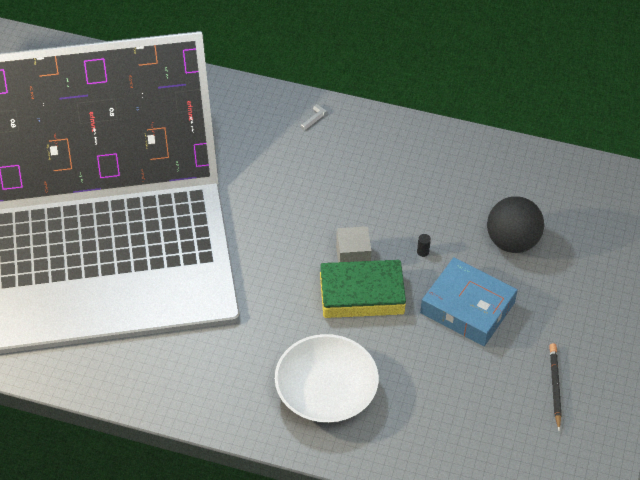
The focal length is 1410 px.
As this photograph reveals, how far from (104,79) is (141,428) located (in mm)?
418

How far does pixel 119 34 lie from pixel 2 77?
1.241 metres

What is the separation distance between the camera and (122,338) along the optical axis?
1.588m

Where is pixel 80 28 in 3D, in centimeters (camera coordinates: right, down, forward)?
(-48.6, -43.0, 286.3)

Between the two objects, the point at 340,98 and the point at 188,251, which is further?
the point at 340,98

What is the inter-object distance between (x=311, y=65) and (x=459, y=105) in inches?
12.10

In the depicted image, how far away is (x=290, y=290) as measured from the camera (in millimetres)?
1633

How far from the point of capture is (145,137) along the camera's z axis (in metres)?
1.683

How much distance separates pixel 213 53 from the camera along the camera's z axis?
111.18 inches

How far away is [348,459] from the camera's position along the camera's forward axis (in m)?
1.497

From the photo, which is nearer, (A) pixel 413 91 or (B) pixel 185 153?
(B) pixel 185 153

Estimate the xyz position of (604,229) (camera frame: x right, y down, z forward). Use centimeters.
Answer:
(34.2, -1.3, 169.5)

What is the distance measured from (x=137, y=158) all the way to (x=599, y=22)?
4.867ft

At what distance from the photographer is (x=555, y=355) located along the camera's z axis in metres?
1.573

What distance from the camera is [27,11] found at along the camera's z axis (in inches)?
113.86

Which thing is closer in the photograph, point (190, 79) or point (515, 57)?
point (190, 79)

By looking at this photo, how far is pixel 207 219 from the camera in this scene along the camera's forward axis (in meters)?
1.681
